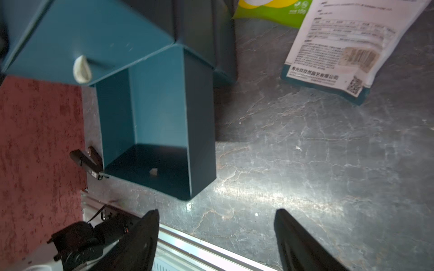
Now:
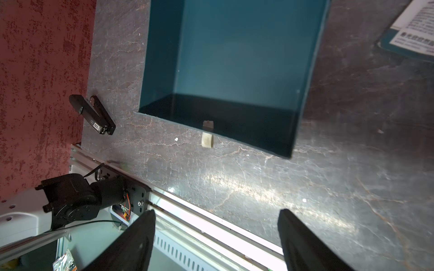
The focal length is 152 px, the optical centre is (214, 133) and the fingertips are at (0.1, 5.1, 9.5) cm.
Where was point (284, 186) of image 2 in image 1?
[240, 204]
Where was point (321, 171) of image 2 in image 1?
[264, 187]
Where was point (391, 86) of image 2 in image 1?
[297, 109]
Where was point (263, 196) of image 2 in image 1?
[226, 215]
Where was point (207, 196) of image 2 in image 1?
[186, 221]
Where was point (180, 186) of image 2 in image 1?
[165, 215]
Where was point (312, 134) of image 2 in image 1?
[251, 157]
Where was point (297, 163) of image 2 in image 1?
[245, 183]
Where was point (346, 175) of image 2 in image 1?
[282, 188]
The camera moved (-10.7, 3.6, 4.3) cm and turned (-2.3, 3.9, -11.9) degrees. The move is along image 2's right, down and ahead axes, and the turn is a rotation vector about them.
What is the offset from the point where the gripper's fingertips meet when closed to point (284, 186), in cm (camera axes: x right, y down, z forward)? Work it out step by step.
Same point in image 1: (240, 204)
Lens distortion: small
Without the rotation = (240, 204) rotated by (2.3, -3.9, 11.9) degrees = (215, 199)
Shift in x = 215 - 284 = -69 px
Pixels from centre = 215 - 214 = 1 px
Depth = (focal length · move right - pixels from centre · move ahead) / shift = (152 · (-10.7) - 1 · 4.3) / (-69) = (-1626.4 - 4.3) / (-69) = -1630.7 / (-69) = 23.6 cm
Right of the camera ≈ 10.9 cm
Down from the camera ≈ 7.7 cm
From the fingertips = (right, down, depth) - fingertips = (10.9, 7.7, 23.6) - (0.1, 5.1, 9.5) = (10.8, 2.6, 14.1) cm
Between the fingers? no
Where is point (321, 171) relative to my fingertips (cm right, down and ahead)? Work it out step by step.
Same point in image 1: (264, 187)
Lens distortion: small
Without the rotation = (264, 187) rotated by (2.3, -3.9, 11.9) degrees = (241, 187)
Shift in x = 241 - 321 = -80 px
Pixels from centre = 241 - 214 = 27 px
Depth = (focal length · move right - pixels from centre · move ahead) / shift = (152 · (-10.7) - 27 · 4.3) / (-80) = (-1626.4 - 116.1) / (-80) = -1742.5 / (-80) = 21.8 cm
Right of the camera ≈ 15.4 cm
Down from the camera ≈ 5.2 cm
From the fingertips = (right, down, depth) - fingertips = (15.4, 5.2, 21.8) - (0.1, 5.1, 9.5) = (15.3, 0.1, 12.3) cm
Between the fingers? no
